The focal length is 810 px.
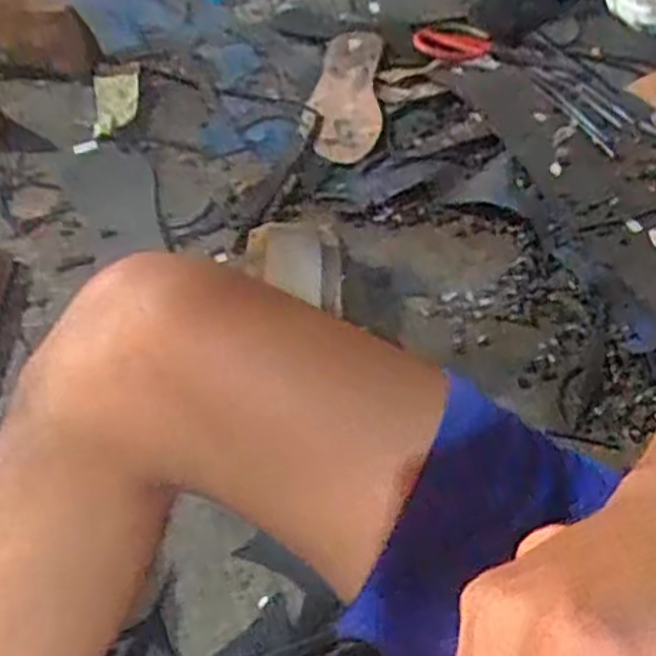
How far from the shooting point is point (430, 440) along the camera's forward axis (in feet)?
1.289

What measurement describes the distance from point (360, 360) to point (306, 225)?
0.390m

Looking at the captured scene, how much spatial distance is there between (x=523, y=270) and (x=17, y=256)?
0.497 m

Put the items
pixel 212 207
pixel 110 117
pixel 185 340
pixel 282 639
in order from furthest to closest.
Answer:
pixel 110 117
pixel 212 207
pixel 282 639
pixel 185 340

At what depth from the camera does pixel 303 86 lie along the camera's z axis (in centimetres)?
102.4

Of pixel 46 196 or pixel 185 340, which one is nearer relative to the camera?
pixel 185 340

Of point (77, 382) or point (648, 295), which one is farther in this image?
point (648, 295)

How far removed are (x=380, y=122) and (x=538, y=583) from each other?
2.714 feet

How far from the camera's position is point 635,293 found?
0.778m

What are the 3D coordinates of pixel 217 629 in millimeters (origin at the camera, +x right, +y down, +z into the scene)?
(-76, 211, 570)

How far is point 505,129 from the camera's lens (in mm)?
933

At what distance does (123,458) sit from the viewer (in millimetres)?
376

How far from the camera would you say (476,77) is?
3.365 ft

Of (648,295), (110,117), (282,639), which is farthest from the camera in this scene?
(110,117)

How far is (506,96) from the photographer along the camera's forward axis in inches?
39.77

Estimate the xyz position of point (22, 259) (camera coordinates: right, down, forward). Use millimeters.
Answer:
(-293, -65, 812)

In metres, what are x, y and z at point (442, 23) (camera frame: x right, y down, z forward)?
(0.158, -0.418, 1.120)

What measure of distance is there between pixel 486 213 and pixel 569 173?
0.114 metres

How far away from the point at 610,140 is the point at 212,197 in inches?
17.96

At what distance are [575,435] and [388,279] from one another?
9.27 inches

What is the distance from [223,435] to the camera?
0.372 meters

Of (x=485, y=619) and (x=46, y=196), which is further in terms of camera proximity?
(x=46, y=196)

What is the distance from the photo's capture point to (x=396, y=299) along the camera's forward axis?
77.9cm
